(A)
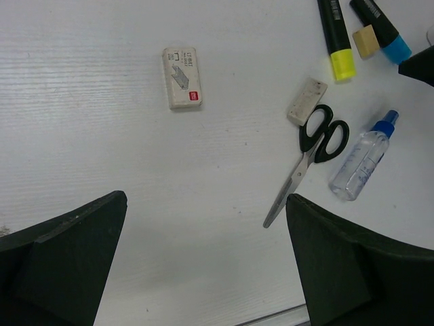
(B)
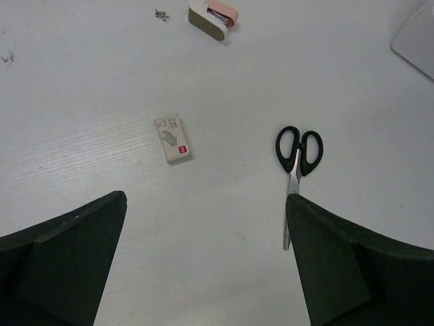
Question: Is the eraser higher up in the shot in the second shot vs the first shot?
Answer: no

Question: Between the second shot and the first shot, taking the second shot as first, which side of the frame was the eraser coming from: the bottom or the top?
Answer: the bottom

